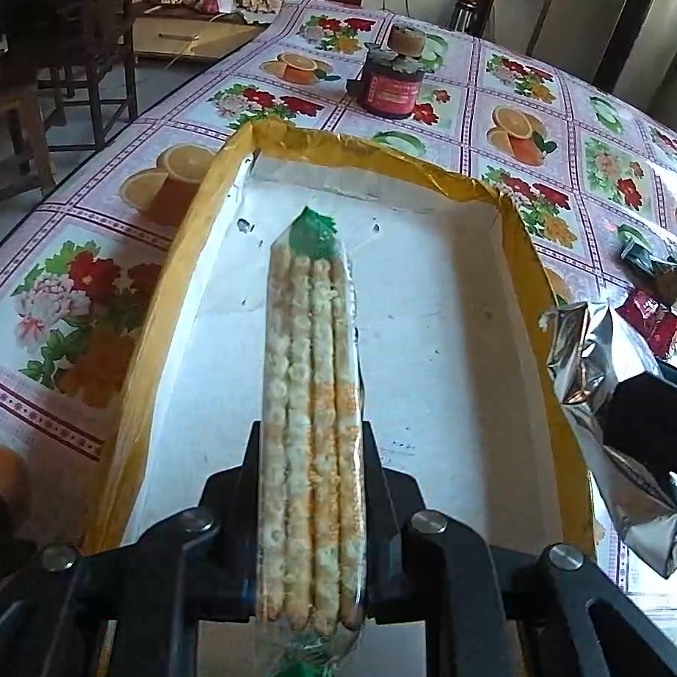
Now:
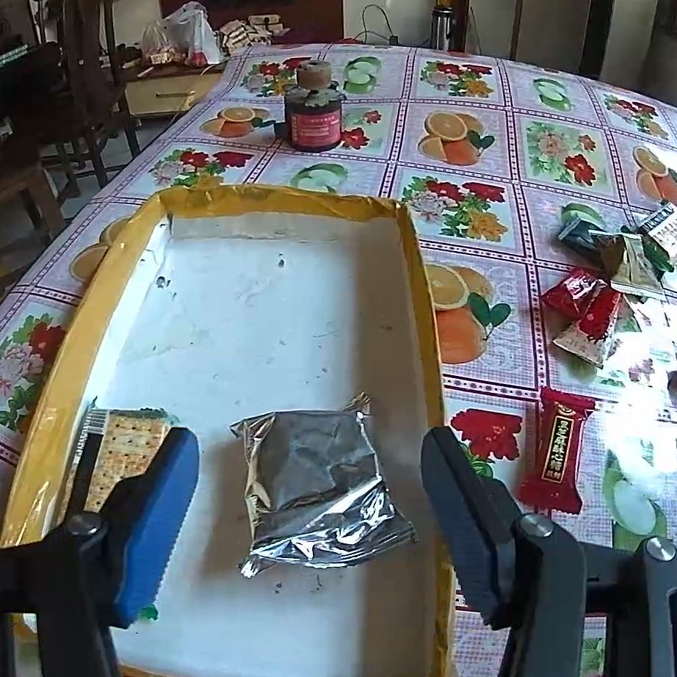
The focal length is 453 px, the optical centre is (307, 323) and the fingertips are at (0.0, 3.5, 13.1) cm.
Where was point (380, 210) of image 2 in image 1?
[482, 193]
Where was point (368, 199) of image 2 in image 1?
[473, 180]
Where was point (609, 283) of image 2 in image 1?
[670, 308]
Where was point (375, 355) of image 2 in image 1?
[480, 344]
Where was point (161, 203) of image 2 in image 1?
[252, 136]
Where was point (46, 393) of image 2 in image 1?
[141, 346]
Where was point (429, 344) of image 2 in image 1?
[543, 342]
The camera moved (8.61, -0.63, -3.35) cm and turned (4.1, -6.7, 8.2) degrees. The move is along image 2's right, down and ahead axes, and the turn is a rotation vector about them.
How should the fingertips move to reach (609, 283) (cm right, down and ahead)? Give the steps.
Same point in image 1: (670, 308)
Lens distortion: too large to triangulate
Estimated depth ≈ 25.7 cm
Right of the camera ≈ 20.5 cm
Down from the camera ≈ -2.8 cm
From the fingertips = (right, down, depth) - fingertips = (20.5, -2.8, 25.7) - (0.0, 3.5, 13.1) = (20.5, -6.3, 12.6) cm
Between the fingers? no
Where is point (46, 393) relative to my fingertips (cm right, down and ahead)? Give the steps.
Same point in image 1: (141, 346)
Lens distortion: too large to triangulate
Estimated depth ≈ 18.8 cm
Right of the camera ≈ -12.4 cm
Down from the camera ≈ 3.3 cm
From the fingertips = (right, down, depth) - fingertips = (-12.4, 3.3, 18.8) - (0.0, 3.5, 13.1) = (-12.4, -0.2, 5.7) cm
Between the fingers? no
